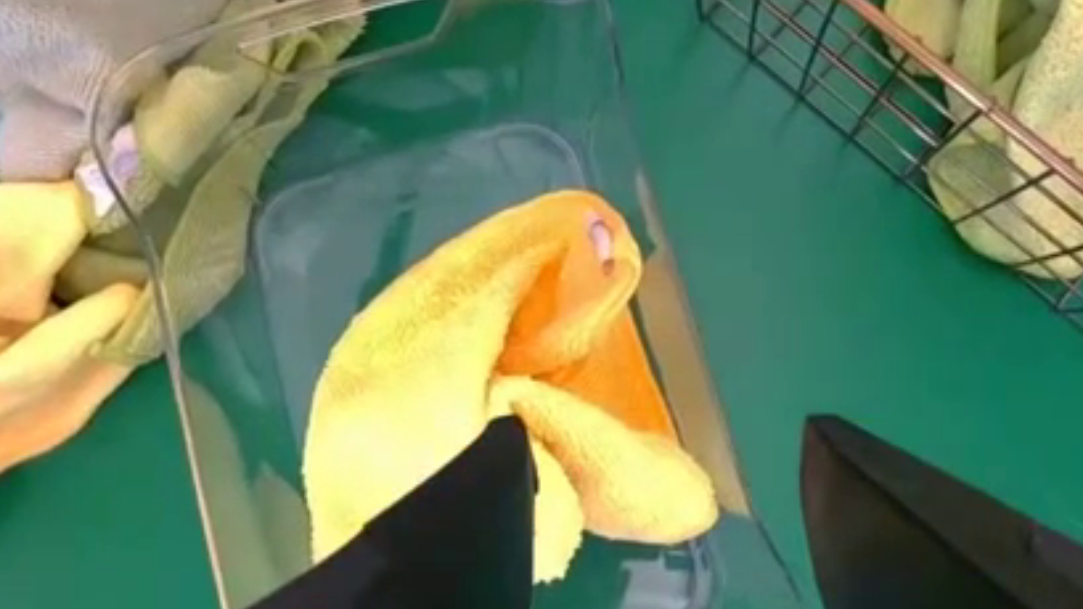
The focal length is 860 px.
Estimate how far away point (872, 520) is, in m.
0.083
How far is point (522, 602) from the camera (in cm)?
9.5
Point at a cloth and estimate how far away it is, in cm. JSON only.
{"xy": [1068, 11], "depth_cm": 29.8}
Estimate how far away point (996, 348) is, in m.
0.364
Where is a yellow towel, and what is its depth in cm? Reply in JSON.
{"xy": [496, 337], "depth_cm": 28.9}
